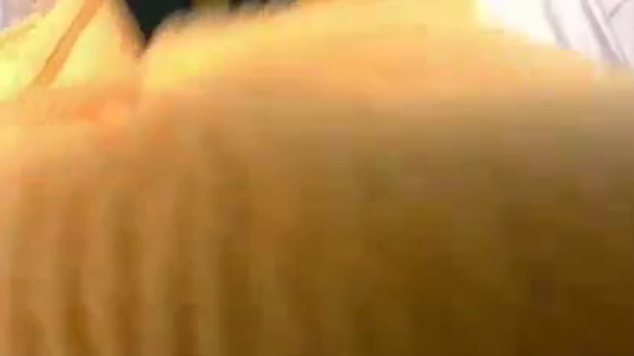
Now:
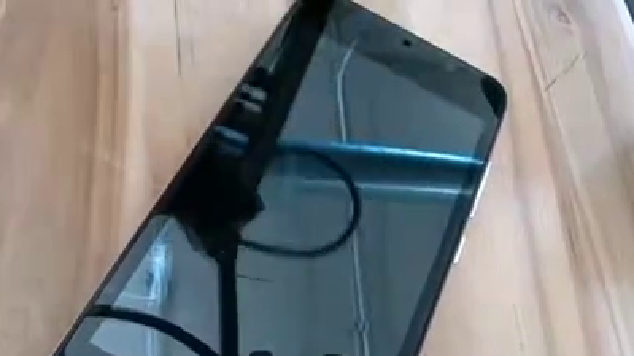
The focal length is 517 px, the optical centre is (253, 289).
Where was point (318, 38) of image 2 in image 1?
out of view
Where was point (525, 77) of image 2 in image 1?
out of view
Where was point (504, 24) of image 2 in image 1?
out of view
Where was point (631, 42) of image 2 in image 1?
out of view
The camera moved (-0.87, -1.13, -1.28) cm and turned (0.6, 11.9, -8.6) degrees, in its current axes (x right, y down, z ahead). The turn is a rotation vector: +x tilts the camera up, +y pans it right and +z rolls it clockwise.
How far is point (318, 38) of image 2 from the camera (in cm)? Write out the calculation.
Same point in image 1: out of view, so can't triangulate
Depth by eye ≈ 15.8 cm
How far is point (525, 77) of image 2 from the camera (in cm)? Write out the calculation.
Same point in image 1: out of view, so can't triangulate
Depth by eye ≈ 17.8 cm
